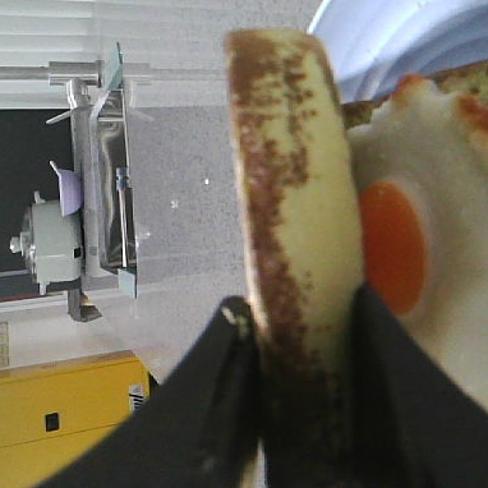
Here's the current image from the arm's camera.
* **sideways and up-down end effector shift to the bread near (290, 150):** 0.3 centimeters left, then 3.8 centimeters up.
